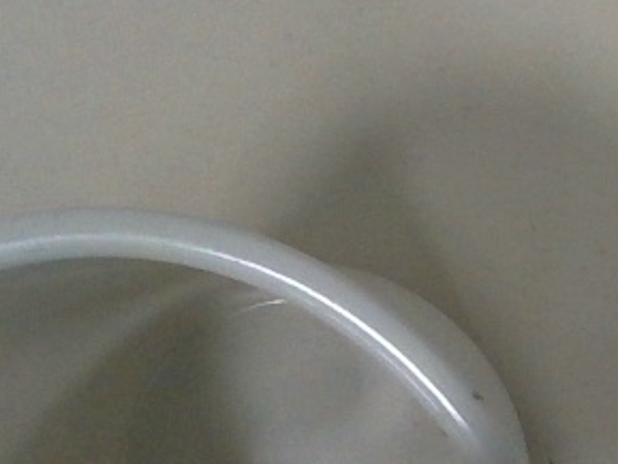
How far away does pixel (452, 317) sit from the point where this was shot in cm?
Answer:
16.3 cm
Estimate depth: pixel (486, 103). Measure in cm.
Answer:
16.6 cm
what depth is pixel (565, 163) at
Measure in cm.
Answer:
16.3 cm
